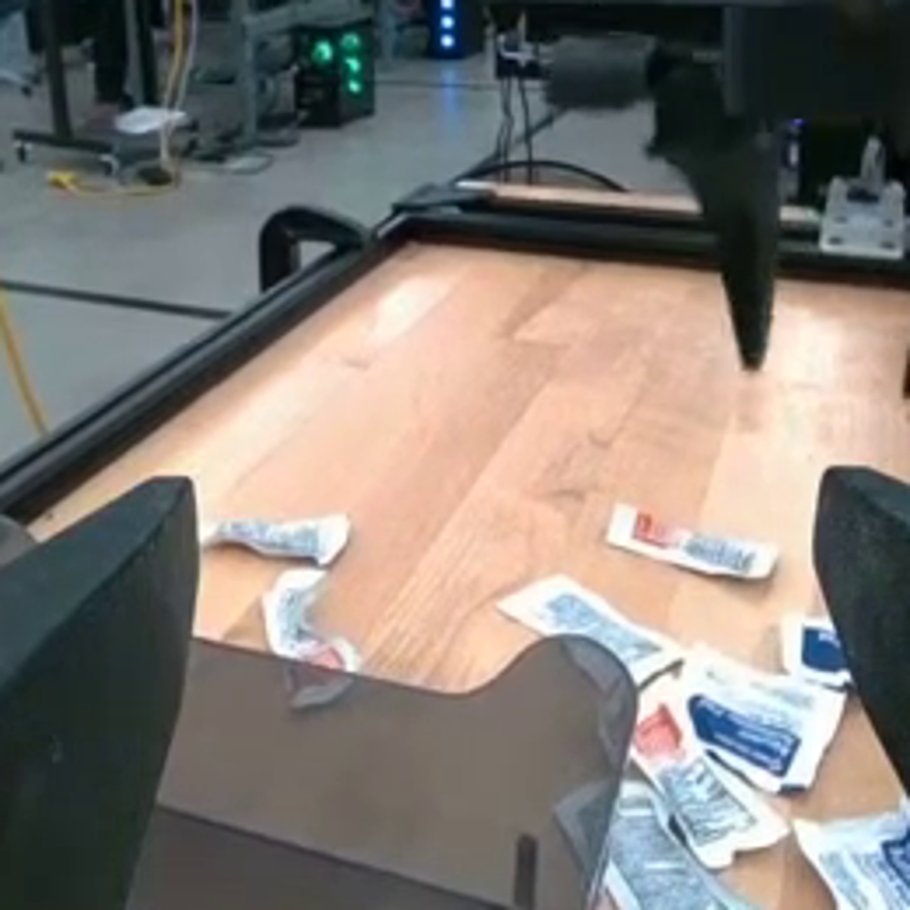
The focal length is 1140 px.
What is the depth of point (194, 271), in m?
3.35
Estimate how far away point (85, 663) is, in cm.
7.8
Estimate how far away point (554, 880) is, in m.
0.29
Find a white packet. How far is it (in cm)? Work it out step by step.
Pixel: (561, 610)
Edge pixels: (525, 591), (669, 663)
Apparent span = √((669 − 525)² + (663 − 591)²) = 161 px
True span ≈ 5.7 cm
Distance from the camera = focal length × true span / apparent span = 1140 × 5.7 / 161 = 40.4 cm
